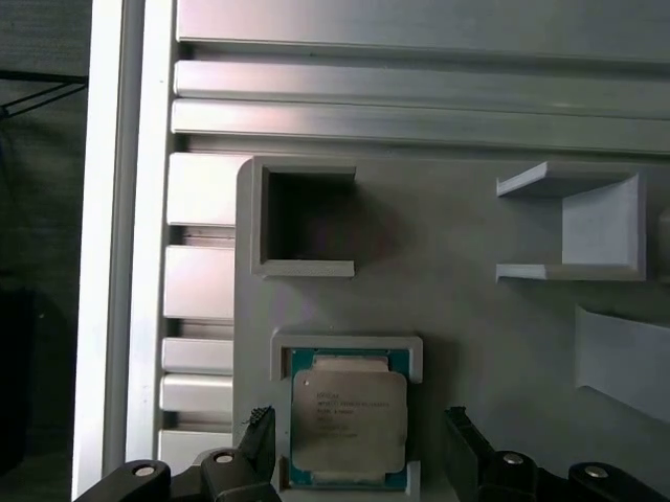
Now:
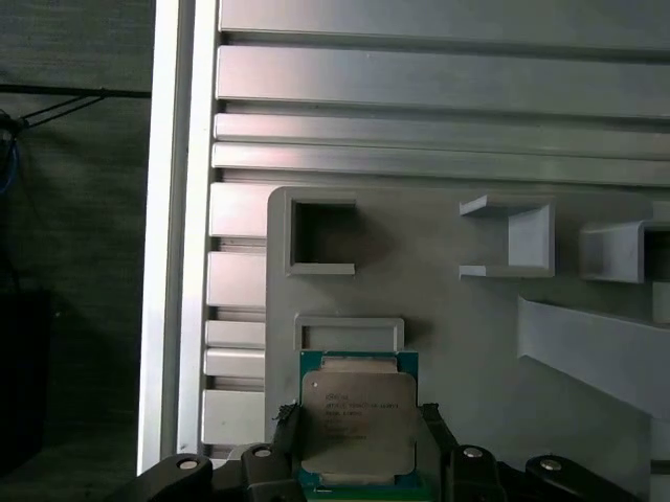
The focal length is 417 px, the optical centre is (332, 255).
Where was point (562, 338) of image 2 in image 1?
[657, 367]
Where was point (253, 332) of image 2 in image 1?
[225, 353]
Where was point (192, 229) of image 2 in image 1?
[143, 214]
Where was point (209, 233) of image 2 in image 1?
[168, 221]
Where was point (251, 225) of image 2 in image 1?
[224, 210]
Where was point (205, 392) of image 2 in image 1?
[162, 433]
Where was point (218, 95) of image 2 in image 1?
[179, 36]
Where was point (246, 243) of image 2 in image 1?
[219, 234]
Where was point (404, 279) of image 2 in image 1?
[424, 281]
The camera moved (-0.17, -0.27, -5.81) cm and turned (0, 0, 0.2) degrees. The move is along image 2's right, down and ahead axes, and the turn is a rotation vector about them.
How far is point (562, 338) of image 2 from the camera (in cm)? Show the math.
In image 1: (657, 367)
Lens distortion: small
With the camera's turn undone = (657, 367) rotated by (0, 0, -0.2) degrees = (657, 366)
Shift in x = 657 − 562 = 95 px
Pixels from centre = 657 − 332 = 325 px
Depth = (focal length × move right − pixels from centre × move ahead) / shift = (417 × (-0.17) − 325 × (-5.81)) / 95 = (-70.89 − (-1888.25)) / 95 = 1817.36 / 95 = 19.1 cm
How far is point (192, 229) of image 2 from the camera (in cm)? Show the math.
In image 1: (143, 214)
Lens distortion: small
With the camera's turn undone = (143, 214) rotated by (0, 0, -0.2) degrees = (143, 215)
Shift in x = 143 − 192 = -49 px
Pixels from centre = 143 − 332 = -189 px
Depth = (focal length × move right − pixels from centre × move ahead) / shift = (417 × (-0.17) − (-189) × (-5.81)) / (-49) = (-70.89 − 1098.09) / (-49) = -1168.98 / (-49) = 23.9 cm
